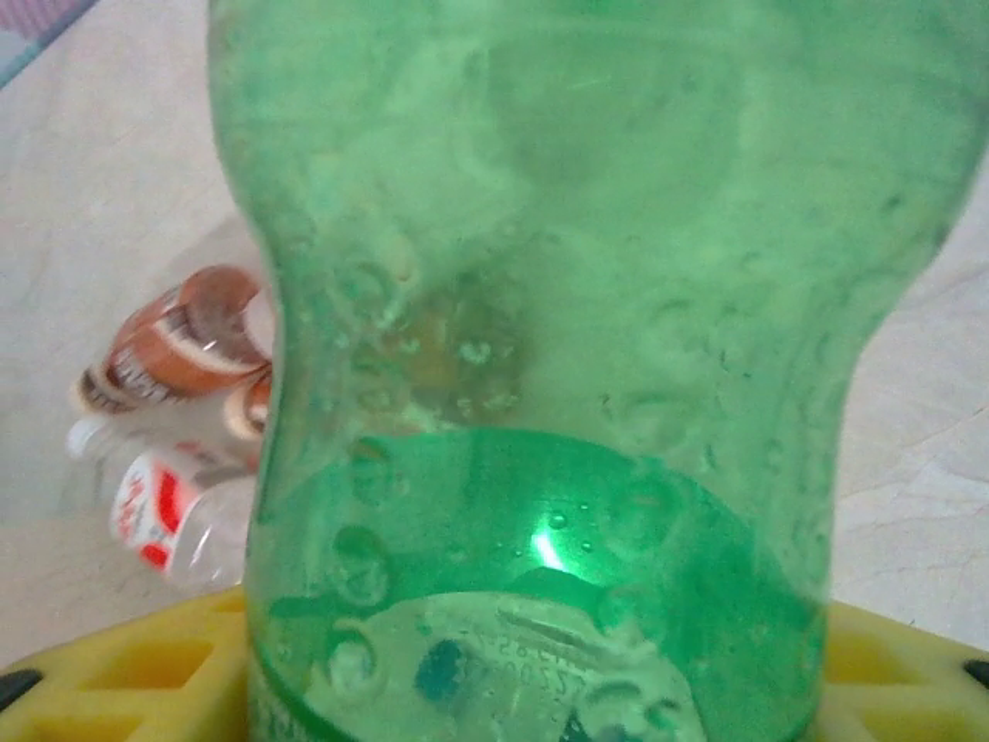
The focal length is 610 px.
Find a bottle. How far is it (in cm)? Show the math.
Position in the image: (201, 339)
Edge pixels: (142, 307), (200, 395)
Apparent span = sqrt((200 - 142)^2 + (395 - 307)^2) = 105 px
True span: about 5.2 cm
Depth = focal length * true span / apparent span = 610 * 5.2 / 105 = 30.2 cm
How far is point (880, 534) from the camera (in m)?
0.233
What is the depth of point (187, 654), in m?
0.069
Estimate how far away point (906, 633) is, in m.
0.068
